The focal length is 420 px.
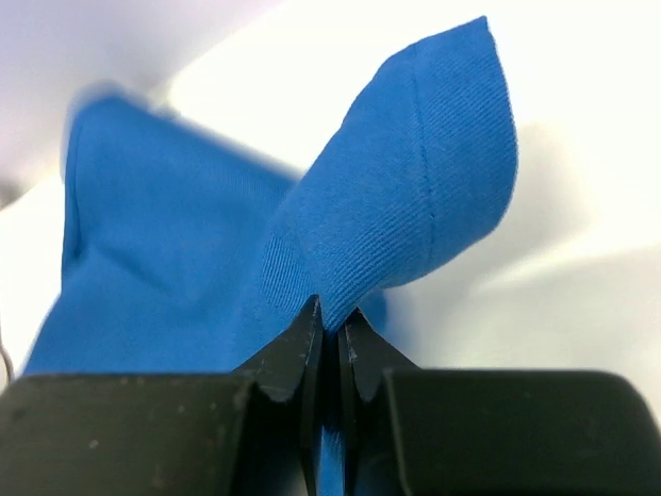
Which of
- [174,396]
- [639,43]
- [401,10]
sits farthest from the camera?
[401,10]

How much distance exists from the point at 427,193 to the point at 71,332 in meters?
0.296

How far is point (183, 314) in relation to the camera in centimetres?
27.5

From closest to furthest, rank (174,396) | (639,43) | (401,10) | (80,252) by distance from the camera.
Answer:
(174,396), (639,43), (401,10), (80,252)

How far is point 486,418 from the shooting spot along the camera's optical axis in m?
0.031

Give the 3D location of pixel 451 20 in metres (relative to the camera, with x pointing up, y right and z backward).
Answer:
(0.137, 0.073, -0.251)

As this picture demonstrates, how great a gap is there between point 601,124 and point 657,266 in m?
0.077

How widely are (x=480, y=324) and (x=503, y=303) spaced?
0.016 m

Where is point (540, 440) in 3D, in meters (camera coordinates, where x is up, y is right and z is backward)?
(-0.014, 0.015, -0.030)

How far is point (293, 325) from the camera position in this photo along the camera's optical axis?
0.110 metres

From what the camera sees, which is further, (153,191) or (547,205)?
(153,191)

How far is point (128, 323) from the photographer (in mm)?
292

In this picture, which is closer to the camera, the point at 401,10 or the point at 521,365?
the point at 521,365

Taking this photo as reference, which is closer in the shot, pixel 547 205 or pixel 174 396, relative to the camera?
pixel 174 396

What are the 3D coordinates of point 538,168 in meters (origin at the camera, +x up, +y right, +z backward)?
(0.043, 0.112, -0.224)

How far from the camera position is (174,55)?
0.326m

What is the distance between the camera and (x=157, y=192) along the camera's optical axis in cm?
28.6

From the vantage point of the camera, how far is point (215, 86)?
0.317 m

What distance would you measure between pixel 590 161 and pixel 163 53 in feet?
1.001

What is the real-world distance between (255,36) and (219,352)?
229 millimetres

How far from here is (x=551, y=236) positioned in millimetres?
218

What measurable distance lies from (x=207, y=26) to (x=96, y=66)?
0.092 m

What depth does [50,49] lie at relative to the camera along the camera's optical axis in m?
0.293
